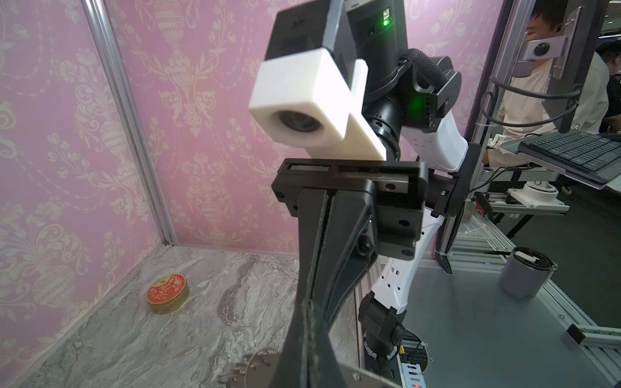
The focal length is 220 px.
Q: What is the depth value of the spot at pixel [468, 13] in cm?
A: 48.6 centimetres.
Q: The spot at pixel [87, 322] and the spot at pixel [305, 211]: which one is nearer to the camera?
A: The spot at pixel [305, 211].
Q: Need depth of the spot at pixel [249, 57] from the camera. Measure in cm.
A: 58.6 centimetres.
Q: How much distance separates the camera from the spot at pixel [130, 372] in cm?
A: 47.0 centimetres.
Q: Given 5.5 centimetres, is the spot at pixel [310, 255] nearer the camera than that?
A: No.
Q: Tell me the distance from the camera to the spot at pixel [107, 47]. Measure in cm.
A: 59.1 centimetres.
